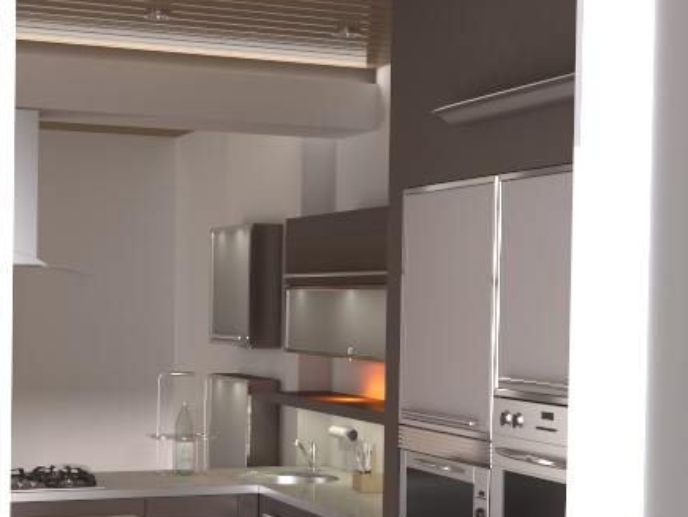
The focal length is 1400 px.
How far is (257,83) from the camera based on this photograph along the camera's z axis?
5.95m

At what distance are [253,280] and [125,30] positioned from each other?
5.55ft

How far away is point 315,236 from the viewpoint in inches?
235

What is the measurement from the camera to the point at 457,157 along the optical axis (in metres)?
4.26

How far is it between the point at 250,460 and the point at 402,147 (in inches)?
99.9

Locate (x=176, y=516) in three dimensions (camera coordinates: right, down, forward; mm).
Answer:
(-687, 1057, 5678)

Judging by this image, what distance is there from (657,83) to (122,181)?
6441mm

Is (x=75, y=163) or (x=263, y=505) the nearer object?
(x=263, y=505)

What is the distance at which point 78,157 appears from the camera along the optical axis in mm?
8605

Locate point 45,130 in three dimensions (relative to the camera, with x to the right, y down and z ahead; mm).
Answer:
(-1823, -780, 8522)

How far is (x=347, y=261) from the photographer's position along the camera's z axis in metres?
5.67

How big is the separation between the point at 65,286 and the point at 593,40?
636cm

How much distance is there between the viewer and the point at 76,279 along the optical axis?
8.58m

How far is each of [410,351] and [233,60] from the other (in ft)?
6.36

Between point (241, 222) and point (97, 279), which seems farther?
point (97, 279)

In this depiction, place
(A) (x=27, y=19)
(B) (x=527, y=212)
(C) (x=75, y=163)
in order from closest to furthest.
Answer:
(B) (x=527, y=212)
(A) (x=27, y=19)
(C) (x=75, y=163)

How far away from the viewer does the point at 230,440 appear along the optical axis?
6.91 metres

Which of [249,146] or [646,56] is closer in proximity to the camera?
[646,56]

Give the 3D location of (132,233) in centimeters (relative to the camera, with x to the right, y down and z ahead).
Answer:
(-133, -16, 873)

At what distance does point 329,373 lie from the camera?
6579 millimetres

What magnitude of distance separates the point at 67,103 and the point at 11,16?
3546mm

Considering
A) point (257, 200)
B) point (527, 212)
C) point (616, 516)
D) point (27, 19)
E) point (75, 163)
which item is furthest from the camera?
point (75, 163)

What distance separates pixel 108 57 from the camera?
5.72 meters
